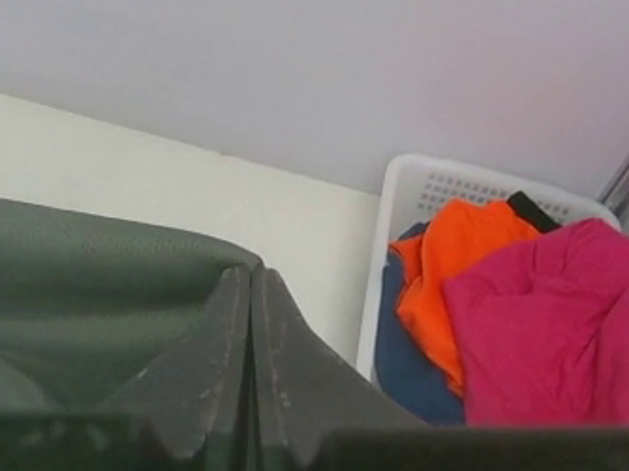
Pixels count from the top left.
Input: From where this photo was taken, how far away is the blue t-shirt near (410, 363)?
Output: It's about 71.5cm away.
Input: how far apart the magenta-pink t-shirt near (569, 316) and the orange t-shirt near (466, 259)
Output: The distance is about 11.4cm.
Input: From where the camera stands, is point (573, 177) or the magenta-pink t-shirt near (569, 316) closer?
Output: That would be the magenta-pink t-shirt near (569, 316).
